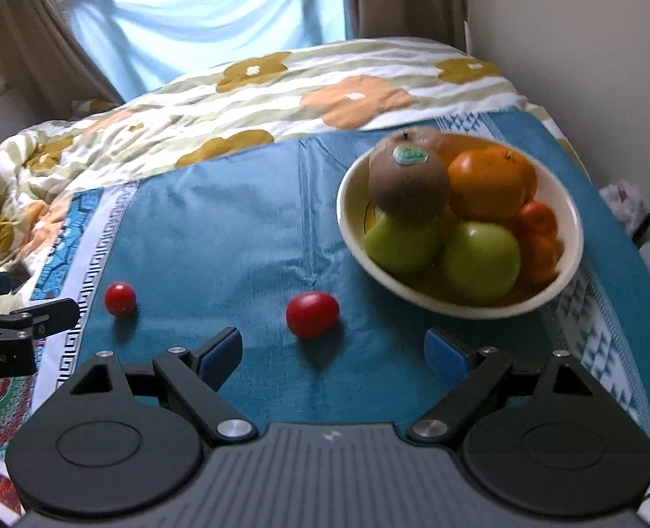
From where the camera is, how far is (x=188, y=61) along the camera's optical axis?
4.239 ft

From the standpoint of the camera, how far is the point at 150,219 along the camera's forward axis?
336 millimetres

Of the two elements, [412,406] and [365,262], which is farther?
[365,262]

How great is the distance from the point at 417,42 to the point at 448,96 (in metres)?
0.517

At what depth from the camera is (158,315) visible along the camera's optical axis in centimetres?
25.8

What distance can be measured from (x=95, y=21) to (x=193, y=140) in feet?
3.699

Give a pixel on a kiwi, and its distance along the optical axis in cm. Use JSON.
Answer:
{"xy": [407, 182], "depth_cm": 17.5}

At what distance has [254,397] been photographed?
8.12 inches

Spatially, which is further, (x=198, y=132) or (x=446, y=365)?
(x=198, y=132)

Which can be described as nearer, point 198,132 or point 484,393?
point 484,393

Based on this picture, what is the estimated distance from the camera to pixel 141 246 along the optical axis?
0.312 m

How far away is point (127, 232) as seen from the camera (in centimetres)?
33.0

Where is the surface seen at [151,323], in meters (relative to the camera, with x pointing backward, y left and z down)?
(-0.253, 0.147, 0.052)

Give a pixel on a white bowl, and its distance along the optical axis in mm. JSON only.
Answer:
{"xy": [567, 274], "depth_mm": 184}

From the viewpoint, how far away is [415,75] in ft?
2.787

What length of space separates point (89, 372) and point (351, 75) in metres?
1.021

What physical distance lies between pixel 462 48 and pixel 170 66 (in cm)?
137.9

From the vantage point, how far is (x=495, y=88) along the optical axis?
0.712 m

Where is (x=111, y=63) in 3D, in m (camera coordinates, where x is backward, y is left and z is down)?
(-1.182, 1.082, -0.997)
